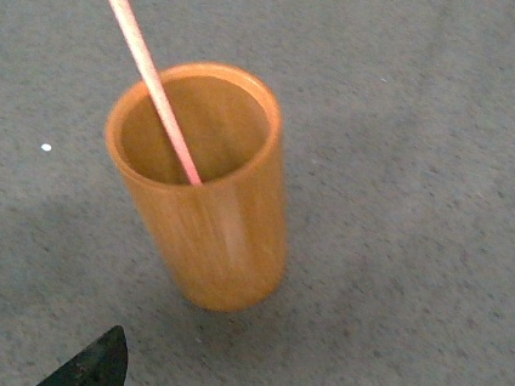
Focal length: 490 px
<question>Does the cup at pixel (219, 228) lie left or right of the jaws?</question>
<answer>Left</answer>
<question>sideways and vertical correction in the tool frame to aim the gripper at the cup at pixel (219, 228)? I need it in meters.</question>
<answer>Left 0.033 m, down 0.037 m</answer>
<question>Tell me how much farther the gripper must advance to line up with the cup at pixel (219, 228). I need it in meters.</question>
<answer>0.112 m</answer>
